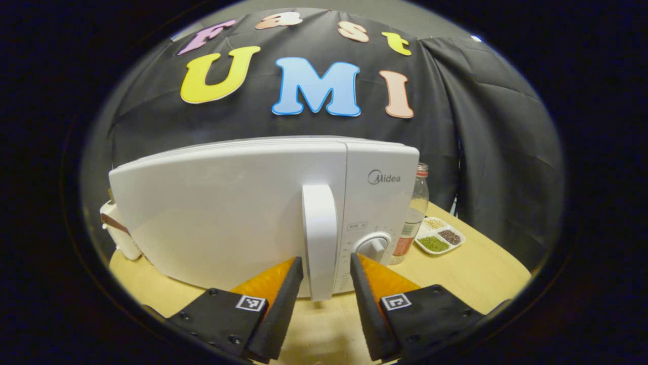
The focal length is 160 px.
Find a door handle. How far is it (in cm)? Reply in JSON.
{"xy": [320, 238], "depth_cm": 10.4}
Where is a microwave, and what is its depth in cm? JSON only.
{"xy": [228, 213], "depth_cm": 12.0}
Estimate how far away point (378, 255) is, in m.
0.149
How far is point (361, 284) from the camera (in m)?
0.091
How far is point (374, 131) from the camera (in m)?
0.673
